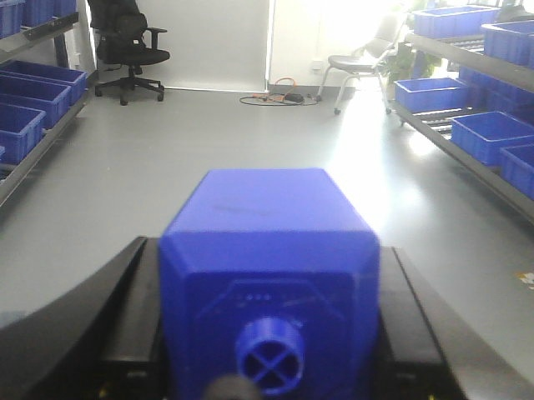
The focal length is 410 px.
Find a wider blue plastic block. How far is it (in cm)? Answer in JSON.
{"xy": [269, 256], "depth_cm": 7.5}
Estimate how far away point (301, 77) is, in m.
3.85
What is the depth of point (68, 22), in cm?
261.1
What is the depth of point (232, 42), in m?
3.71
